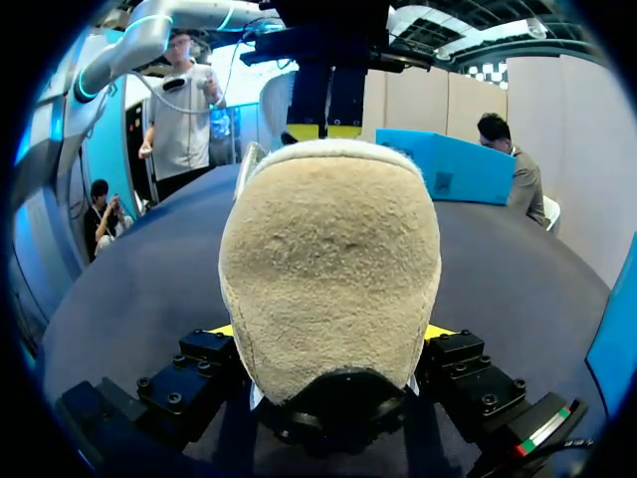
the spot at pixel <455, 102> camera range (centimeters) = 175.7
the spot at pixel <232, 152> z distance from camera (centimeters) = 184.1
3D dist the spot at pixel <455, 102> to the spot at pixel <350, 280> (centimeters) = 283.1
